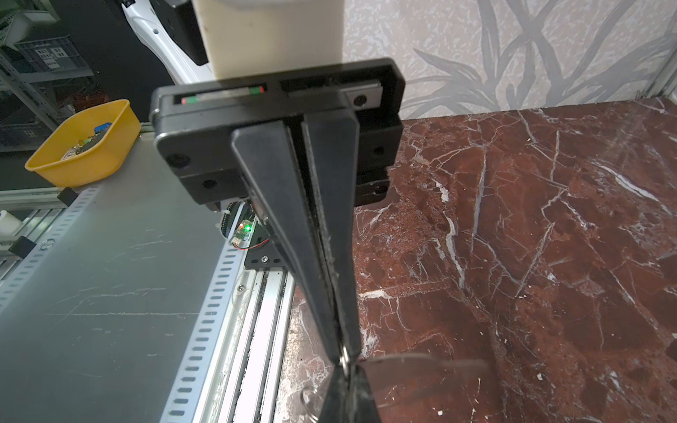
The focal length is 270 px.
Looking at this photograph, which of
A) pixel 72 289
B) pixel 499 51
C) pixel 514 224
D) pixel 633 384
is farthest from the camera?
pixel 499 51

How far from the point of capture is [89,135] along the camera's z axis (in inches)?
28.24

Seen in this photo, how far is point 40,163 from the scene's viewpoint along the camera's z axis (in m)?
0.596

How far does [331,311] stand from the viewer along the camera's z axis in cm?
8.7

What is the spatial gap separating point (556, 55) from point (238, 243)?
0.711 m

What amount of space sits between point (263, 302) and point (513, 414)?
0.314 m

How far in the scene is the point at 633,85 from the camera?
58.8 cm

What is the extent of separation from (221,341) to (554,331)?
1.338 feet

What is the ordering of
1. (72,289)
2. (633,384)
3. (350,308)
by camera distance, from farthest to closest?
(72,289)
(633,384)
(350,308)

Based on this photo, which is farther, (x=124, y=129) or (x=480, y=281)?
(x=124, y=129)

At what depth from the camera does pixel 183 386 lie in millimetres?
329

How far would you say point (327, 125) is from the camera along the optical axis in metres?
0.100

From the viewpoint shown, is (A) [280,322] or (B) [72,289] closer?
(A) [280,322]

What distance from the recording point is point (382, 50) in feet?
1.914

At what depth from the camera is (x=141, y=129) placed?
0.742m

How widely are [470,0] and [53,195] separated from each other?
0.895 meters

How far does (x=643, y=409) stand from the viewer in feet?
0.838

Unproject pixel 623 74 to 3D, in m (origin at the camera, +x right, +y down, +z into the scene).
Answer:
(0.602, -0.270, 0.575)

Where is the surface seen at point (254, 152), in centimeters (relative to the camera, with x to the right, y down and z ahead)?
(-2.8, -1.9, 9.5)

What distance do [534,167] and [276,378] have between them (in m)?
0.509

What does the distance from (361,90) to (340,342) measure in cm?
9.4

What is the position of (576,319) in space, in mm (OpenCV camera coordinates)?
(281, 119, 314)

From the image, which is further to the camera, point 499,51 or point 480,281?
point 499,51
